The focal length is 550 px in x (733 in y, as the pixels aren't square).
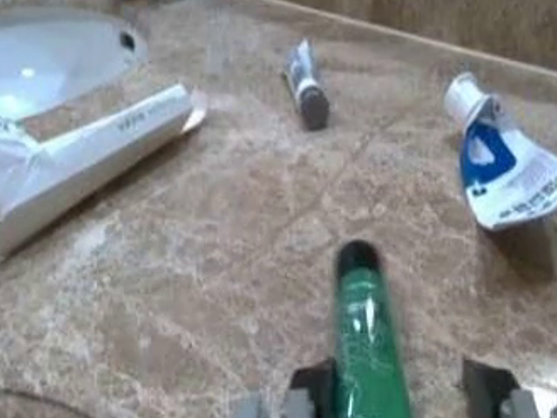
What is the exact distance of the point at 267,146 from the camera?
0.404m

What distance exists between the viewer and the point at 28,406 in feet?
0.860

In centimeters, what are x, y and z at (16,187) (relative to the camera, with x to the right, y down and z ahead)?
(-14.5, -0.9, 33.9)

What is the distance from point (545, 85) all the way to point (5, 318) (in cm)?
37.1

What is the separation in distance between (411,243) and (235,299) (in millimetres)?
95

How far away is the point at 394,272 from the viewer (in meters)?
0.277

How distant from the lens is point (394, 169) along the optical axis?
35.2 centimetres

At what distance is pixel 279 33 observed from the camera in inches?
23.25

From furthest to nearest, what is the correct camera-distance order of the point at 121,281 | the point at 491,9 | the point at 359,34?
the point at 359,34 → the point at 491,9 → the point at 121,281

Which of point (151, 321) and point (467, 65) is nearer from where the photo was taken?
point (151, 321)

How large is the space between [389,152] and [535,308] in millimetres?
150

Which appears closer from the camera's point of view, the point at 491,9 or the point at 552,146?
the point at 552,146

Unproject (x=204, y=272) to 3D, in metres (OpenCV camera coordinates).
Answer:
(-0.038, 0.025, 0.305)

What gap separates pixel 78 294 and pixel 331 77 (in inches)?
10.04

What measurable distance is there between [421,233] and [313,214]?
0.066m

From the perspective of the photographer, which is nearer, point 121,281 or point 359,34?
point 121,281

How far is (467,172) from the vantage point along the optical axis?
322 mm

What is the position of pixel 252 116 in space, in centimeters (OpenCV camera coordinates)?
(-1.9, -5.5, 44.8)

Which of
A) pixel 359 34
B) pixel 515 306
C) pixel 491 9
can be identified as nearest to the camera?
pixel 515 306

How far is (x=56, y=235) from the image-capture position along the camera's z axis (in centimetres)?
35.8

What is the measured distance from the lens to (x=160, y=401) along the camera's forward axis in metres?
0.244

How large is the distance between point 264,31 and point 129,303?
36.0 cm

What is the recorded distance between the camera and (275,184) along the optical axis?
363 millimetres
